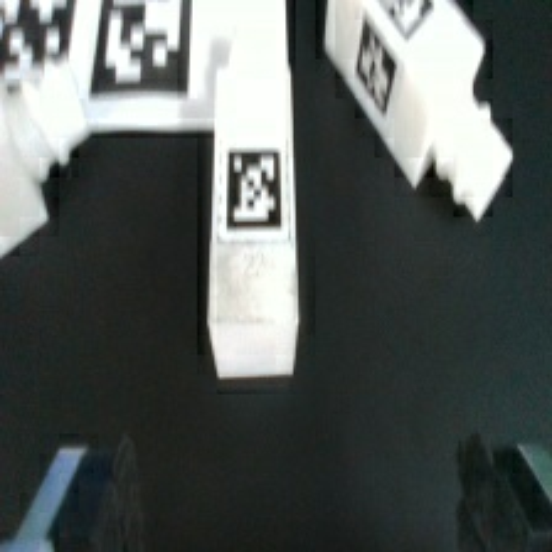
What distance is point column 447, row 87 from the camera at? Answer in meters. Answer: Roughly 0.159m.
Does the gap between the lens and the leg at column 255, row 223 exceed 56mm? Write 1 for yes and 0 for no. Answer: 1
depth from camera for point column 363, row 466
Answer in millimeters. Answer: I'd say 146mm.
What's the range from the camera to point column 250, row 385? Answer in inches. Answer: Around 6.0in.
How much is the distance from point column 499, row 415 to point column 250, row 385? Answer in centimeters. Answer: That's roughly 9.7cm.
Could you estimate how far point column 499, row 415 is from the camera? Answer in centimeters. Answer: Roughly 15.2cm from the viewpoint.
